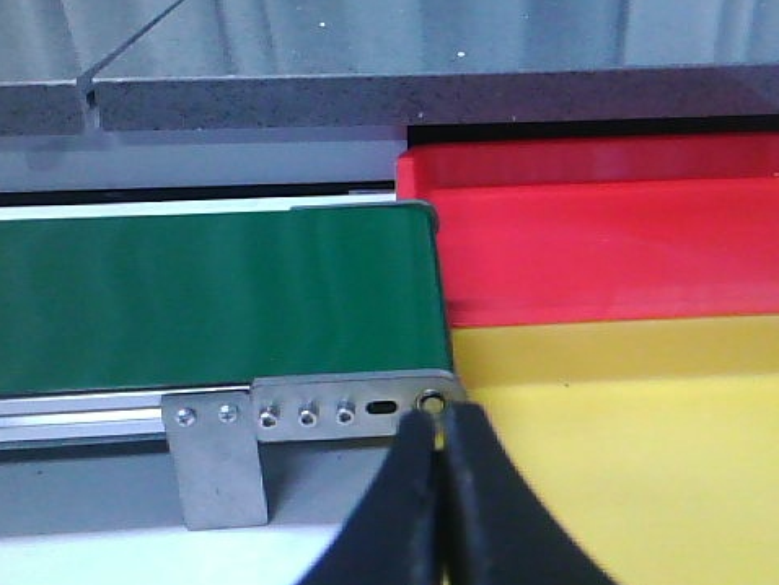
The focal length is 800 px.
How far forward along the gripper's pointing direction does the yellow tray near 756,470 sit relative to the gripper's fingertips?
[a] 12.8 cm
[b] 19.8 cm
[b] 19.8 cm

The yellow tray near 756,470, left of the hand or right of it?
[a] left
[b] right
[b] right

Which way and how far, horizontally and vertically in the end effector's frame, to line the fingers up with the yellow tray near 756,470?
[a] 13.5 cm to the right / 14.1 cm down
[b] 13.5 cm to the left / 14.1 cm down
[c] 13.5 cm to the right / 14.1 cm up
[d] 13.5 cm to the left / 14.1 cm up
[a] 13.5 cm to the right / 14.1 cm down

